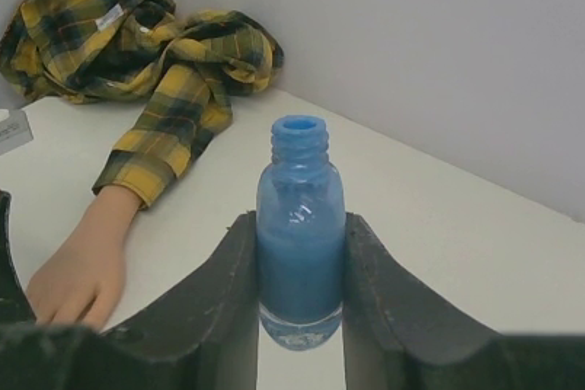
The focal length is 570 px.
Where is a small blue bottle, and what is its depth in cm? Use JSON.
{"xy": [299, 205], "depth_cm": 12.1}
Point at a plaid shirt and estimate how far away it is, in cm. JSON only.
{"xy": [85, 40], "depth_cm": 80.0}
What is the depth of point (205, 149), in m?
0.74
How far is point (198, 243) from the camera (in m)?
0.61
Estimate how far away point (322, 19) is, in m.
0.74
